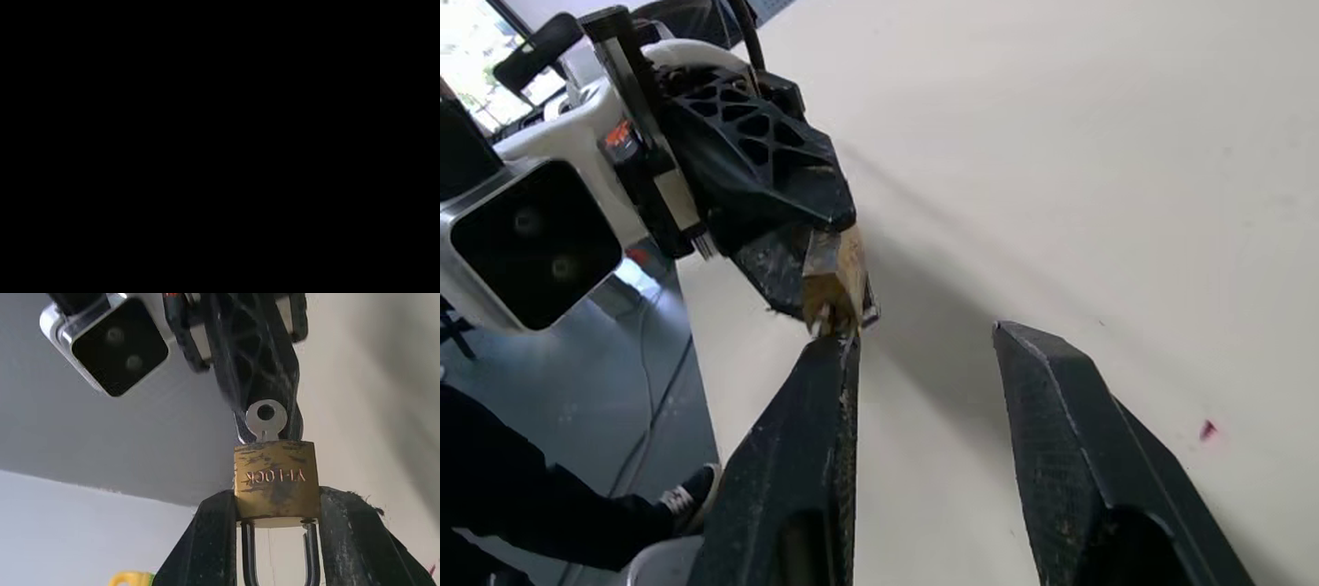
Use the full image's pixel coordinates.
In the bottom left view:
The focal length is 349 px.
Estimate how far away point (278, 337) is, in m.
0.121
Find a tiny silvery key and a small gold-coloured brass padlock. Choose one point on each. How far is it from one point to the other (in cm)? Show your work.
Tiny silvery key: at (268, 422), depth ≈ 11.5 cm
Small gold-coloured brass padlock: at (274, 478), depth ≈ 9.6 cm
Offset in the image plane ≈ 1.8 cm
Depth offset = 11.5 - 9.6 = 1.9 cm
Distance = sqrt(offset in the image plane^2 + depth offset^2) = sqrt(1.8^2 + 1.9^2) = 2.6 cm
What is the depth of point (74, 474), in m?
0.884
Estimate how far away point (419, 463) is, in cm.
19.8
